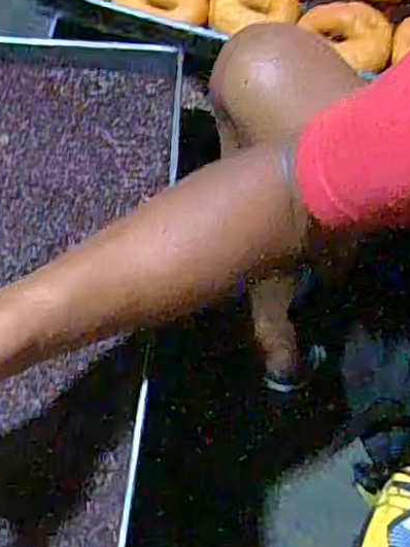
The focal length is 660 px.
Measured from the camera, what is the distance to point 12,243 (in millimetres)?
559

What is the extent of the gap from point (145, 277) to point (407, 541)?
296 mm

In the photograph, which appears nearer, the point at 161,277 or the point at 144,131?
the point at 161,277

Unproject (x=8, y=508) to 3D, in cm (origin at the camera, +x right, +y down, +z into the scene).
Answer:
(-13.8, 16.4, 47.8)

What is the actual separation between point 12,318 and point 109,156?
272 mm

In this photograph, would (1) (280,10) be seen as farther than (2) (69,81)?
Yes

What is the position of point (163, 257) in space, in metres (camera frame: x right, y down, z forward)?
(-0.026, -0.010, 0.410)

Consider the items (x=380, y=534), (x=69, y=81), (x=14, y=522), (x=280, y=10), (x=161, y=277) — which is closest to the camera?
(x=161, y=277)

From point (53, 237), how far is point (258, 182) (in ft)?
0.696

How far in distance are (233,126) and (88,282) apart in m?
0.214

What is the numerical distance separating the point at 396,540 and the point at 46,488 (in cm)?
26.4

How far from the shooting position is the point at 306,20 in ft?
2.302

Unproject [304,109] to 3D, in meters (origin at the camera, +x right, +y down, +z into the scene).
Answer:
(0.080, -0.132, 0.524)

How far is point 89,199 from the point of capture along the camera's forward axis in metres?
0.577

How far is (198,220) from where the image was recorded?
0.425m

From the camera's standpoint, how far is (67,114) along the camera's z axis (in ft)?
2.012

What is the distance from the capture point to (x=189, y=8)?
28.11 inches

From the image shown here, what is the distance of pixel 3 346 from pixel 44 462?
18.4cm

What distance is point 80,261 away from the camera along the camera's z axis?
1.282 feet

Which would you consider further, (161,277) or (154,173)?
(154,173)

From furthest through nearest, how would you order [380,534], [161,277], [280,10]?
[280,10] > [380,534] > [161,277]

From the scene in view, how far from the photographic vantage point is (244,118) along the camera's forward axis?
53.0cm

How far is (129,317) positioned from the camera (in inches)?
16.01
